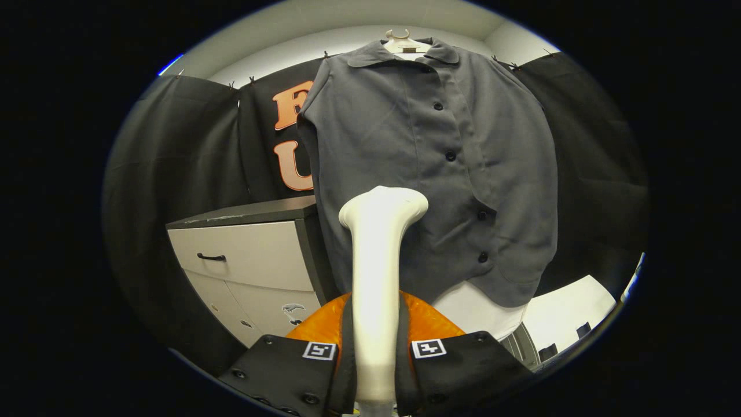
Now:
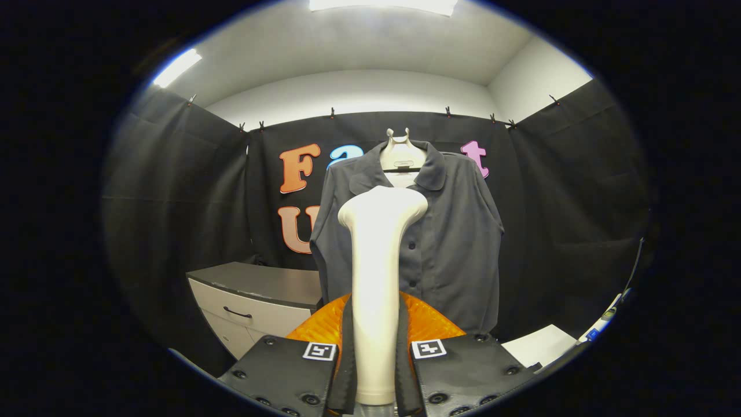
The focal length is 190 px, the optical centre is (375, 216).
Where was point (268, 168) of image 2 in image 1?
[262, 114]
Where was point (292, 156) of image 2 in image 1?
[285, 95]
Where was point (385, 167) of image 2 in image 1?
[389, 49]
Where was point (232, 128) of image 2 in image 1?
[221, 87]
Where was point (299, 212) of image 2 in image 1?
[296, 145]
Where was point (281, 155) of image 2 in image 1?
[274, 97]
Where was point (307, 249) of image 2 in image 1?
[308, 184]
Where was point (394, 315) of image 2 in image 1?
on the gripper
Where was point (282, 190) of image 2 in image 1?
[277, 127]
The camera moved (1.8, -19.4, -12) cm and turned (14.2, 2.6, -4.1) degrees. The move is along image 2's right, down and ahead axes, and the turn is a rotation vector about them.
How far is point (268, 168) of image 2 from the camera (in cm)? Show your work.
Match in image 1: (262, 114)
Lens distortion: too large to triangulate
Depth by eye ≈ 112.8 cm
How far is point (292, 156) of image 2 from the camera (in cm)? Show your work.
Match in image 1: (285, 95)
Lens distortion: too large to triangulate
Depth by eye ≈ 111.7 cm
